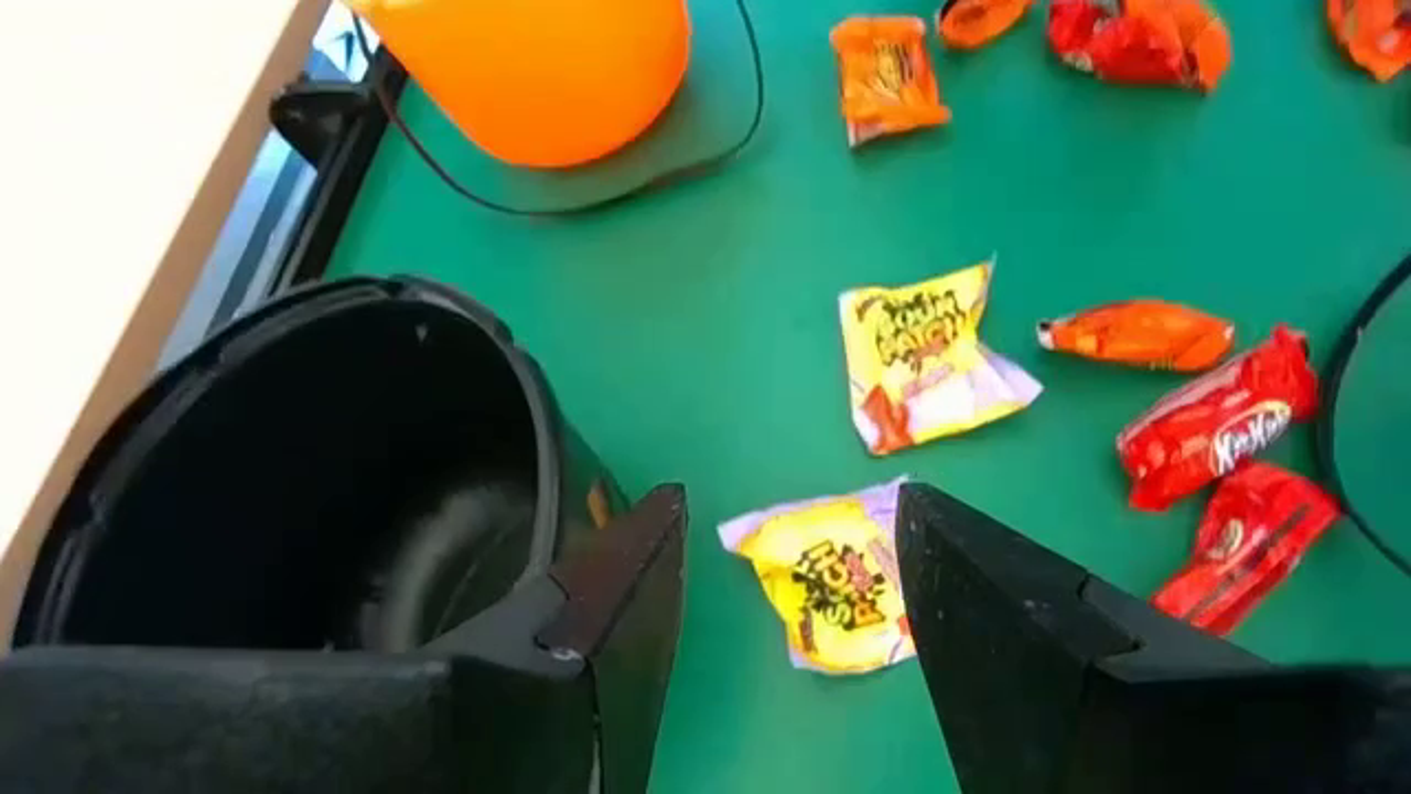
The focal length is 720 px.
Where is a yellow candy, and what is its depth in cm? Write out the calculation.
Pixel: (834, 578)
Edge pixels: (809, 500), (845, 672)
Span in the image = √((845 − 809)² + (672 − 500)²) = 176 px
Physical span ≈ 6.4 cm
Depth = focal length × physical span / span in the image = 720 × 6.4 / 176 = 26.2 cm
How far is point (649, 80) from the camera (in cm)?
38.5
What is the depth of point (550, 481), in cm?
17.8
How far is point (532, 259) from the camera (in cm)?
39.9
